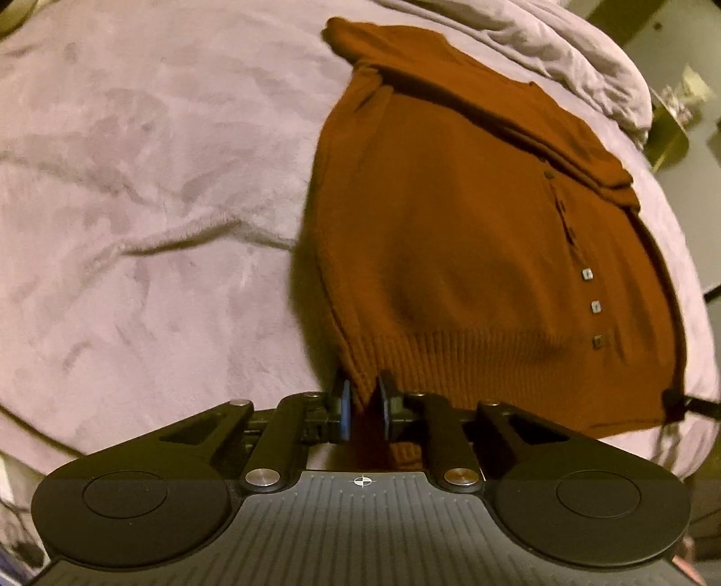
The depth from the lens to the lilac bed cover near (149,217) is 15.9 centimeters.
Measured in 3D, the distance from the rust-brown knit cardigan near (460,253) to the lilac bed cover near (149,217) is 18.1 centimeters.
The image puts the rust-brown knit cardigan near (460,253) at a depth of 19.1 centimeters.
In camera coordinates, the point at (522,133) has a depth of 29.1 centimeters.
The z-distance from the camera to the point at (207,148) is 18.4 centimeters.
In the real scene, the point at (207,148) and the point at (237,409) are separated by 17.1 centimeters, point to point.
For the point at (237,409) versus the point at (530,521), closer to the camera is the point at (530,521).
